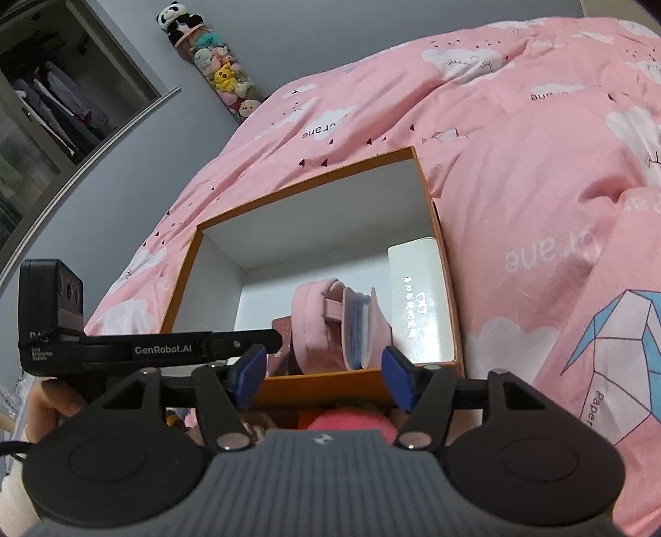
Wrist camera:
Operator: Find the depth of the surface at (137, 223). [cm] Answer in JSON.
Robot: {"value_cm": 144.2}
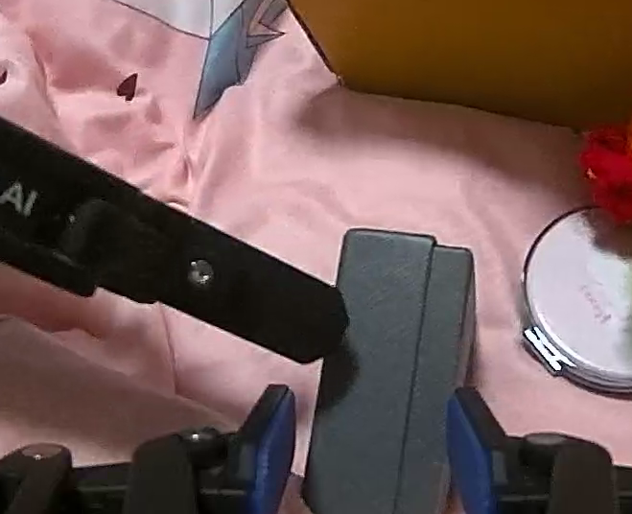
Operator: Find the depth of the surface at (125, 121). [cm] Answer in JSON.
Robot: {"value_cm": 33.6}
